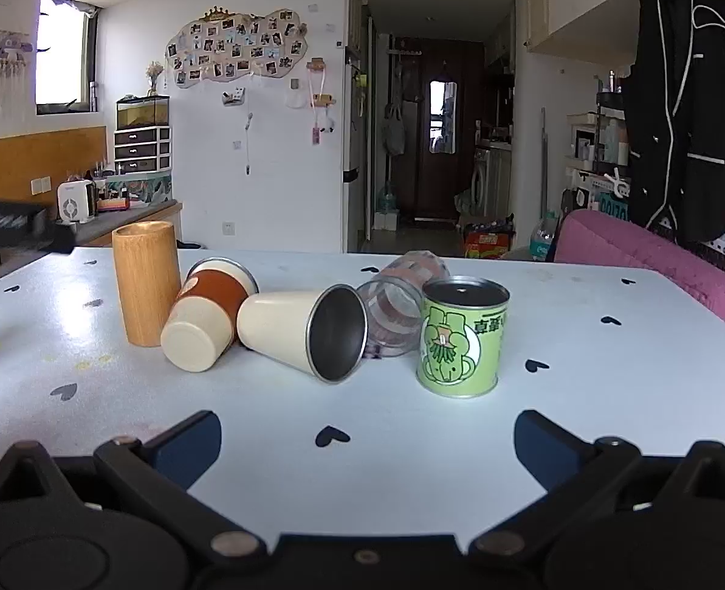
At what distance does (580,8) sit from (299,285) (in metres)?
1.540

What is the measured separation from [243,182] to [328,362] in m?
2.471

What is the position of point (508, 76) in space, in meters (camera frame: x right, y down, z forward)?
(1.145, -1.729, 3.161)

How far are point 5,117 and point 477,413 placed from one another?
258.1 cm

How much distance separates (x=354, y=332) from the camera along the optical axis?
0.407 meters

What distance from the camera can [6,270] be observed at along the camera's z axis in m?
1.368

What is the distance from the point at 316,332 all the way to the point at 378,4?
10.905 feet

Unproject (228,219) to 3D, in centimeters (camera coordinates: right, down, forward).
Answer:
(-83.9, -46.9, 272.2)

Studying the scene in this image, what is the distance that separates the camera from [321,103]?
7.995 feet

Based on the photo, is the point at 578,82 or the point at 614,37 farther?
the point at 578,82

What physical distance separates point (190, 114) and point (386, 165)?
220.6cm

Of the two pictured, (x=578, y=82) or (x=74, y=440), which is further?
(x=578, y=82)

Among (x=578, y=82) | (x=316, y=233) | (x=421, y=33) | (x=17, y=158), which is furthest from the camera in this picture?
(x=421, y=33)

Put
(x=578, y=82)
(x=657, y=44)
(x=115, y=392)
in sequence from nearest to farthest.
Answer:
(x=115, y=392)
(x=657, y=44)
(x=578, y=82)

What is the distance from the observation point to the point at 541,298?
570 mm

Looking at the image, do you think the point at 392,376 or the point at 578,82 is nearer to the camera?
the point at 392,376

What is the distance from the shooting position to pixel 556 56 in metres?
2.089

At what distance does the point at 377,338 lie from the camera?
42.4 centimetres

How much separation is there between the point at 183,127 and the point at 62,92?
34.66 inches

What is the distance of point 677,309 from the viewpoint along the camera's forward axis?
537mm

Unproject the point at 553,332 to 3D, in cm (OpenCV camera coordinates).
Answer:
(21.5, 4.2, 47.7)

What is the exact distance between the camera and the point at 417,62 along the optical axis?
160.40 inches

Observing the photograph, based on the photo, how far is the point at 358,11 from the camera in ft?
8.477
